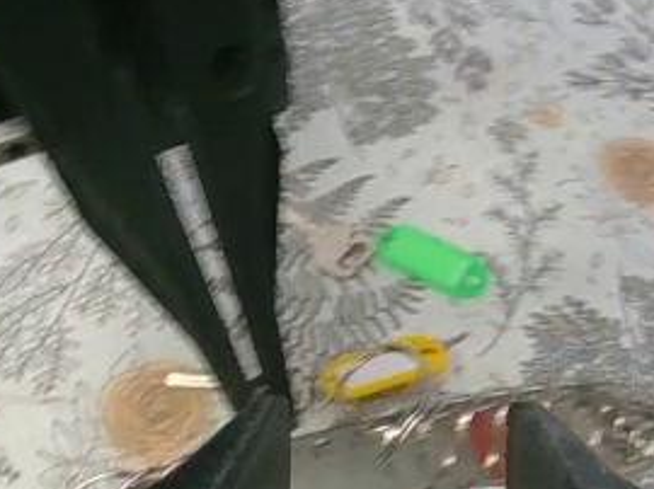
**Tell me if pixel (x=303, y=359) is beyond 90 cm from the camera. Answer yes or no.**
no

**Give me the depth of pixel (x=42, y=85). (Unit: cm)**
17.0 cm or so.

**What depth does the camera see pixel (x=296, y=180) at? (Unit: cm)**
Somewhere near 41.2 cm.

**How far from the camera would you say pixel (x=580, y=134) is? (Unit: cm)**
Around 43.4 cm.

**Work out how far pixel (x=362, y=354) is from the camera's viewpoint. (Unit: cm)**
It's 35.6 cm away.

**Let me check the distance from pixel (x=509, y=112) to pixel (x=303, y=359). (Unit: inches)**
approx 6.5 in

